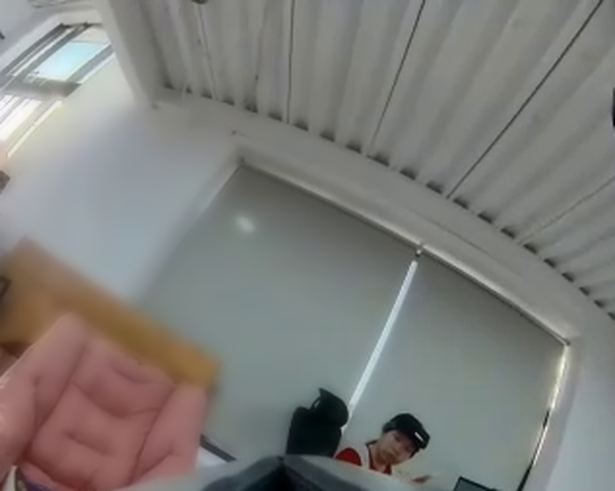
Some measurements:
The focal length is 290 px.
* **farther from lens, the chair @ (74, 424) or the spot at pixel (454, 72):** the spot at pixel (454, 72)
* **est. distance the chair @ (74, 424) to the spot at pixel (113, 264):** 4.2 ft
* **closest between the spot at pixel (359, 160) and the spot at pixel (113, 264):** the spot at pixel (113, 264)
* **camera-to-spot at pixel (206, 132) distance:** 7.5 ft
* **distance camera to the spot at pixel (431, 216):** 6.8 ft
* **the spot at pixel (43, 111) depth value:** 8.9 ft
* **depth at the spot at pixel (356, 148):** 7.1 ft
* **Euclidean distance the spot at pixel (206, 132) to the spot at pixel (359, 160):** 3.9 ft
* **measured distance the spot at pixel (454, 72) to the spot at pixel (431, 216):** 3.1 ft
